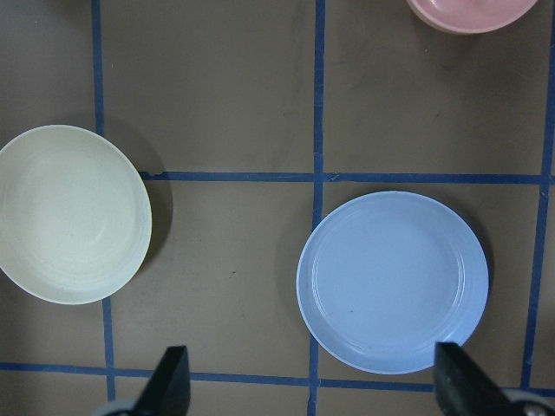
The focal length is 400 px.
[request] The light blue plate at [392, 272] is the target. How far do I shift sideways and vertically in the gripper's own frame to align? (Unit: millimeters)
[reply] 112 millimeters right, 45 millimeters down
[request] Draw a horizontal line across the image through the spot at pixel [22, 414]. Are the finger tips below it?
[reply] no
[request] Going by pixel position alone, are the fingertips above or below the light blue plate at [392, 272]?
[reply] below
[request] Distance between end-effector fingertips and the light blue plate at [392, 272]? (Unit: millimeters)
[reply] 308 millimeters
